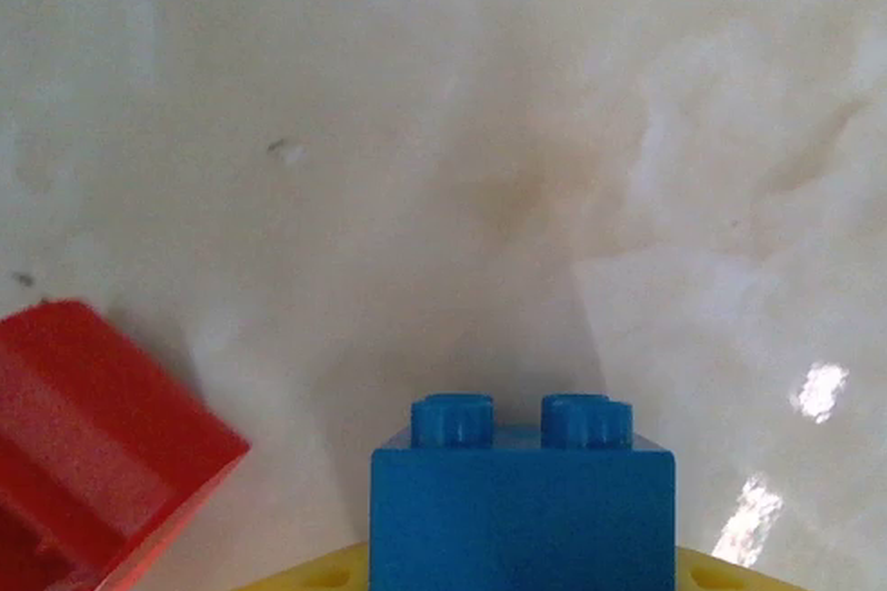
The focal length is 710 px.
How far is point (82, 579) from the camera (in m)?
0.079
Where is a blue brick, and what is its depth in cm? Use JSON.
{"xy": [523, 539], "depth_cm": 7.4}
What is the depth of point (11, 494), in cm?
7.9
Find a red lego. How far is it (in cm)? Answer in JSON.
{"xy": [83, 454], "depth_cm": 8.3}
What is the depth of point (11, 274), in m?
0.102
